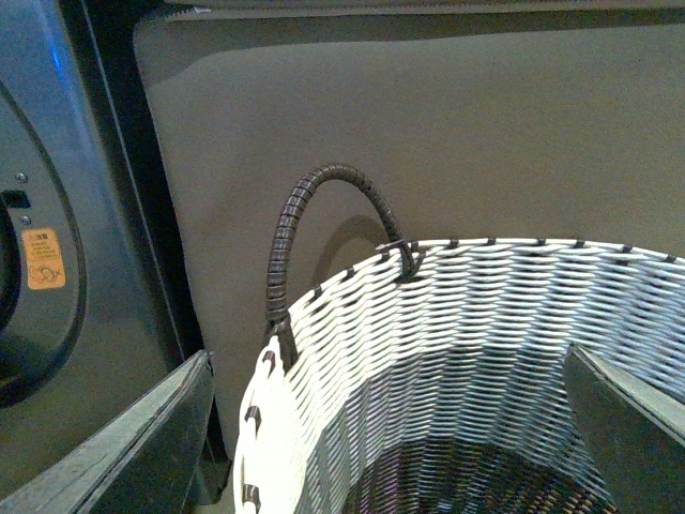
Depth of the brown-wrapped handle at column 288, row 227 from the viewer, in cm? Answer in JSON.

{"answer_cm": 23.9}

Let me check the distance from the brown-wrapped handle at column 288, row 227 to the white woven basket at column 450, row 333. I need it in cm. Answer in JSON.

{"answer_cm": 22.1}

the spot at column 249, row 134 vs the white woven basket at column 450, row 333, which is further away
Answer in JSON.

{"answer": "white woven basket at column 450, row 333"}

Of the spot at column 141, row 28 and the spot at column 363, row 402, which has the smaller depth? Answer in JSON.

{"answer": "spot at column 141, row 28"}

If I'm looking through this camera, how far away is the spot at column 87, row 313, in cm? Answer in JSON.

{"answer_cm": 39.5}

